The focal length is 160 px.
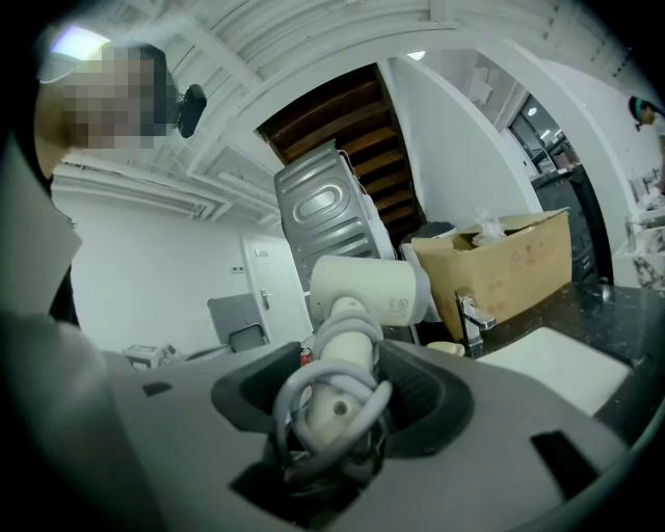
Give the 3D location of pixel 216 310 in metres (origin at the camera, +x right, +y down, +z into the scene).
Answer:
(-1.311, 0.487, 1.405)

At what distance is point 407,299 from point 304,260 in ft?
2.53

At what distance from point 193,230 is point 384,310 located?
242.3cm

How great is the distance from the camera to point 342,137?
138.0cm

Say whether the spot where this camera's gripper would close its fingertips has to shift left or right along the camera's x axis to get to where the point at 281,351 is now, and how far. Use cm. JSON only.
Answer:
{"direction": "left", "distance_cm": 2.8}

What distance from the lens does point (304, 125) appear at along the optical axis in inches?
48.72

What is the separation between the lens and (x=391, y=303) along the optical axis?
0.14 meters

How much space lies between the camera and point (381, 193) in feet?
6.50

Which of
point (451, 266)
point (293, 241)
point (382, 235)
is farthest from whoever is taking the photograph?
point (293, 241)

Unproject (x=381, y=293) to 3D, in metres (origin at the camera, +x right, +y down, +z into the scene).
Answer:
(0.040, 0.026, 0.141)

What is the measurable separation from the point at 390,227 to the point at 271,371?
2.66 m

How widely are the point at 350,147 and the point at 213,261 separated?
2.17 meters

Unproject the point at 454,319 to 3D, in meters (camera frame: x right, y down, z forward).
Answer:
(0.459, 0.216, 0.520)

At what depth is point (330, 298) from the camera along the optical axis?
14.4cm

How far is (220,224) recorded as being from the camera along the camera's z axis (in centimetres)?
198.4

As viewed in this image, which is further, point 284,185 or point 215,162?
point 215,162

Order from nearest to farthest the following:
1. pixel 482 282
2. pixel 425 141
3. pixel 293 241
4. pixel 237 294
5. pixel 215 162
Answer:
pixel 482 282 < pixel 293 241 < pixel 425 141 < pixel 215 162 < pixel 237 294

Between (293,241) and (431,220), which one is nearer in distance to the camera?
(293,241)

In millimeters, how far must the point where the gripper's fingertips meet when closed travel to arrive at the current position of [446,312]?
713

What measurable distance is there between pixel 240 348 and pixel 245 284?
960mm

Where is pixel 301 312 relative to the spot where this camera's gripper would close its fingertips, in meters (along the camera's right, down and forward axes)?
(-0.742, 0.915, 2.976)

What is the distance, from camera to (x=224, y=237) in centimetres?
200.8

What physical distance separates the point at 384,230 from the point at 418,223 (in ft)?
6.23

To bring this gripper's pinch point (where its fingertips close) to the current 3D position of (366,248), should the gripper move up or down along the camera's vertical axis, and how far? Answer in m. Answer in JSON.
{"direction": "up", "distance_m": 0.132}

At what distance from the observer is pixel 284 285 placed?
290.3 cm

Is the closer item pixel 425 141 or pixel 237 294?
pixel 425 141

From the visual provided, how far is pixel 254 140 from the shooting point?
116.8cm
